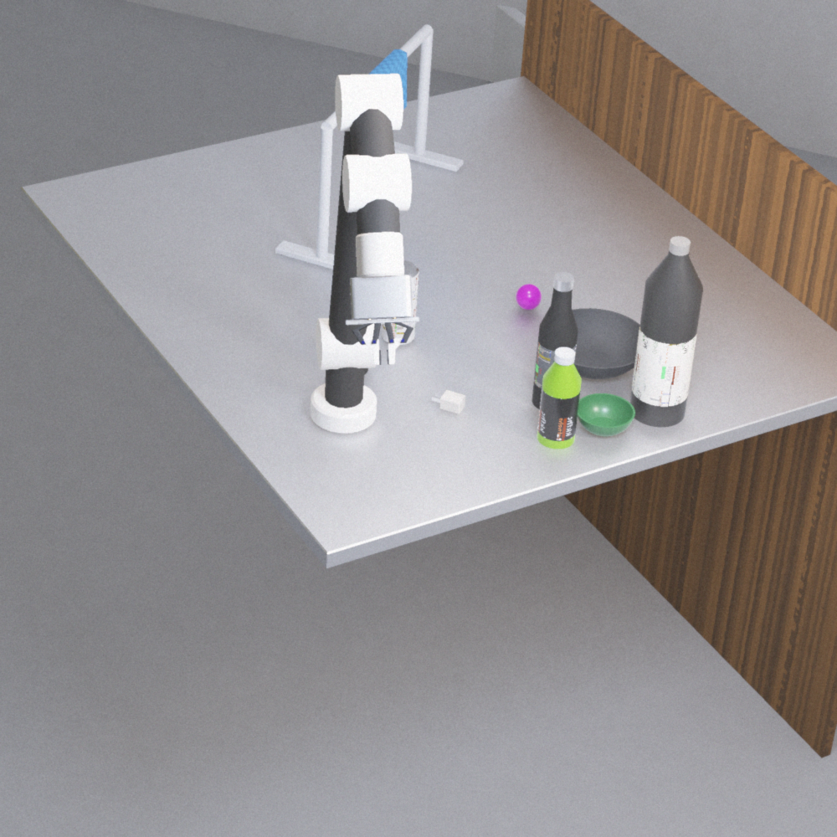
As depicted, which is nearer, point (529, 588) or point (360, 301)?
point (360, 301)

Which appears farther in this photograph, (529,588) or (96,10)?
(96,10)

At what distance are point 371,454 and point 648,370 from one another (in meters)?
0.446

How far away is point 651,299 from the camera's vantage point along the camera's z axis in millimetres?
3733

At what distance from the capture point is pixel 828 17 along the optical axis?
6105 millimetres

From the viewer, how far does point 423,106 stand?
14.524 feet

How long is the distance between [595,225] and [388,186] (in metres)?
1.069

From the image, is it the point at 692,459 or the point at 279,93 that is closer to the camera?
the point at 692,459

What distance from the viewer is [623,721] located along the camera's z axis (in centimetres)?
451.7

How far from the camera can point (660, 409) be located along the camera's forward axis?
3829 mm

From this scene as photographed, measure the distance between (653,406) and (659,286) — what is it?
210 mm

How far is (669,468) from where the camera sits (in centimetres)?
467.7

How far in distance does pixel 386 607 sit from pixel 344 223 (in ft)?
4.472

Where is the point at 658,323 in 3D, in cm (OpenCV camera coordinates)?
(36.3, -14.4, 374.4)

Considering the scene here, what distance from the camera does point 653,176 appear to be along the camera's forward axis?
4472 mm

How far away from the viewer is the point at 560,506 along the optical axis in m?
5.034

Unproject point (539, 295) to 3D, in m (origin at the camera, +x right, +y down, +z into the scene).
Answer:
(0.200, -0.202, 4.083)

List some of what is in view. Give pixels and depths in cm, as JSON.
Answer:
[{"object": "plug", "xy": [450, 401], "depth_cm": 383.7}]
